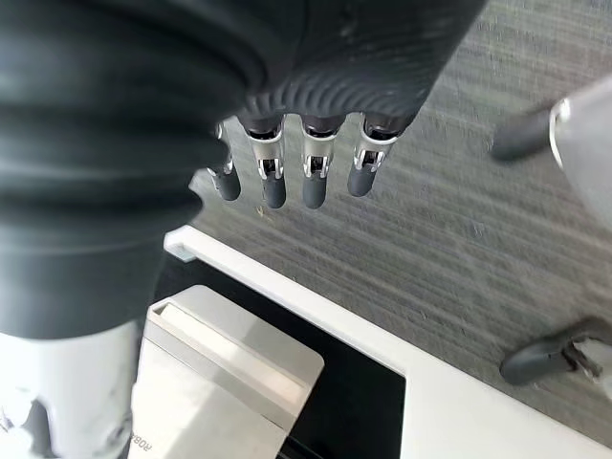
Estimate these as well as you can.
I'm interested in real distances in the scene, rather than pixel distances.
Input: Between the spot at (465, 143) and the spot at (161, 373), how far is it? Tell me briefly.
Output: Roughly 62.2 centimeters.
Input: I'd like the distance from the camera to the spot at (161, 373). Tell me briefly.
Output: I'd estimate 41.4 centimeters.
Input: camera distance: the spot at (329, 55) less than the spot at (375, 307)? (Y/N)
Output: Y
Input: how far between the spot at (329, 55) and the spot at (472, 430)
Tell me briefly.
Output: Straight line: 62.6 centimeters.
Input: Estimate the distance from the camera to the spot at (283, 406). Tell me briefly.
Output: Roughly 42.7 centimeters.
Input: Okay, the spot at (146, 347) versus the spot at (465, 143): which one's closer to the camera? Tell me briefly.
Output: The spot at (146, 347) is closest.
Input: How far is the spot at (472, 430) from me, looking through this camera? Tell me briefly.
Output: Looks like 50.1 centimeters.
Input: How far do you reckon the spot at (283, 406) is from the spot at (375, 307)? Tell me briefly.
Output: Best guess: 34.6 centimeters.
